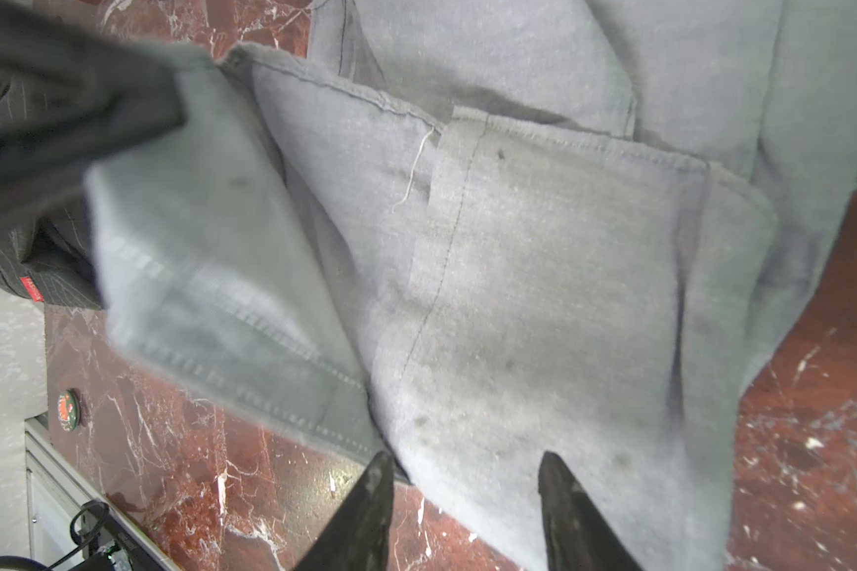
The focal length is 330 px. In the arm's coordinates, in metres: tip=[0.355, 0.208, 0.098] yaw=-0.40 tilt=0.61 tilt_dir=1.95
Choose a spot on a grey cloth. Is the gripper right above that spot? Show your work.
Grey cloth: pixel (558, 281)
Spot straight below the gripper: (491, 425)
Gap right in the picture ≈ 0.020 m
Gap up in the picture ≈ 0.047 m
Picture right, in the arm's axes = (cos(yaw), sin(yaw)) = (cos(-0.40), sin(-0.40)) = (0.921, -0.389)
Picture up, in the arm's axes = (-sin(yaw), cos(yaw)) = (0.389, 0.921)
Move = gap right × picture right + gap up × picture up = 0.020 × (0.921, -0.389) + 0.047 × (0.389, 0.921) = (0.037, 0.036) m
Goal = tip + move = (0.355, 0.208) + (0.037, 0.036) = (0.392, 0.244) m
Length of the move = √(0.037² + 0.036²) = 0.052 m
Lined up (within 0.02 m)? 0.052 ≥ 0.02, so no
